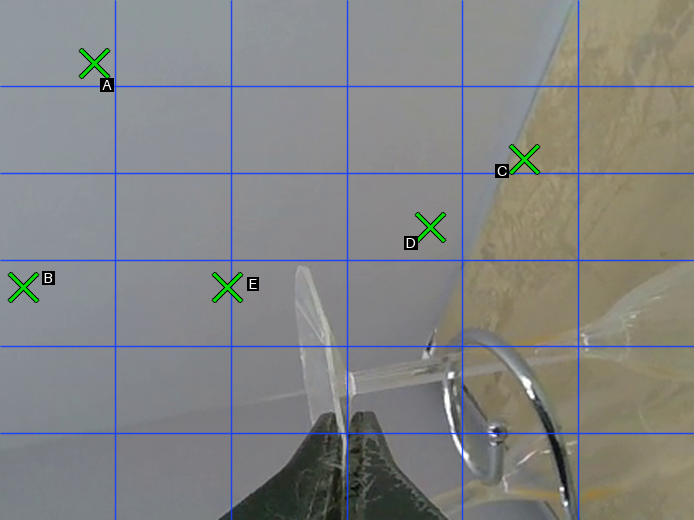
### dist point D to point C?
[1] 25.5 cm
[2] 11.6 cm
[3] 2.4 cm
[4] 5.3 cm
2

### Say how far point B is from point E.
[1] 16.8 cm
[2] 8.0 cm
1

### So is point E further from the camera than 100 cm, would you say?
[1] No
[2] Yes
1

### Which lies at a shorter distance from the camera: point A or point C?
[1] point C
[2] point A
2

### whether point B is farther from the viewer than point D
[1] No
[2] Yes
1

